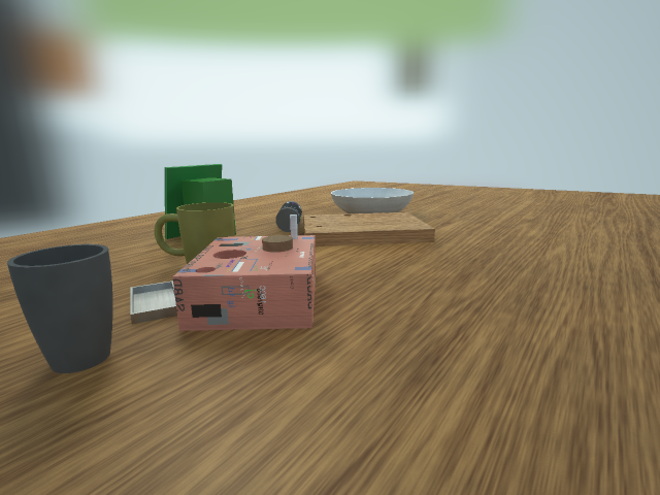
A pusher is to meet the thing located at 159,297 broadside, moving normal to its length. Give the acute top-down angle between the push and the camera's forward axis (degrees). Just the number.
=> 64
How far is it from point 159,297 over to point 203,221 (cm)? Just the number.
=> 11.1
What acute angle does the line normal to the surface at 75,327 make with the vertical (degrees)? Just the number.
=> 82
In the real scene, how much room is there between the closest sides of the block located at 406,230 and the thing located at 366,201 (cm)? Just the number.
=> 2.3
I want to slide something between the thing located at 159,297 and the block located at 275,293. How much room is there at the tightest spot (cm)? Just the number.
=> 1.0
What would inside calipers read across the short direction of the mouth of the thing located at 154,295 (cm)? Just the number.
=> 4.1
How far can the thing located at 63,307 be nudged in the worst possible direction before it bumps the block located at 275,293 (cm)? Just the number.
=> 4.7
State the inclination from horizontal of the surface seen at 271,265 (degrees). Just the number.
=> 0
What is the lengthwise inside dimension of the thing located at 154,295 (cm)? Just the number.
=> 7.7
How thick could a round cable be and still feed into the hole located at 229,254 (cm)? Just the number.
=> 3.4
